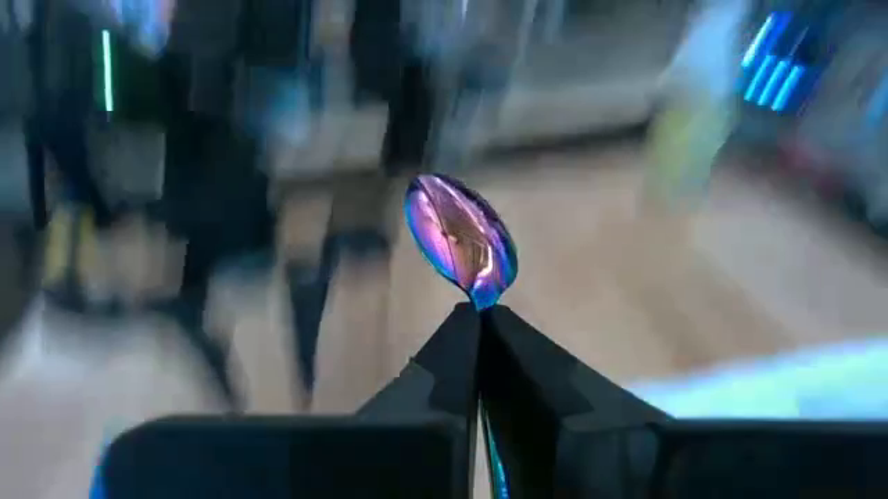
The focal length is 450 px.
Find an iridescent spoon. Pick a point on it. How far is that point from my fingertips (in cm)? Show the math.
Where the fingertips would meet: pixel (485, 323), depth ≈ 10.9 cm
Iridescent spoon: pixel (461, 239), depth ≈ 10.7 cm
Forward = object depth − fingertip depth = 10.7 − 10.9 = -0.2 cm
Right of the fingertips ≈ -0.6 cm
Down from the fingertips ≈ -2.0 cm
Total distance = √(forward² + right² + down²) = √((-0.2)² + (-0.6)² + (-2.0)²) = 2.1 cm
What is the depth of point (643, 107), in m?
0.598
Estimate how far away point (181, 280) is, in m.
0.236
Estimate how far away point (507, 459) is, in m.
0.084
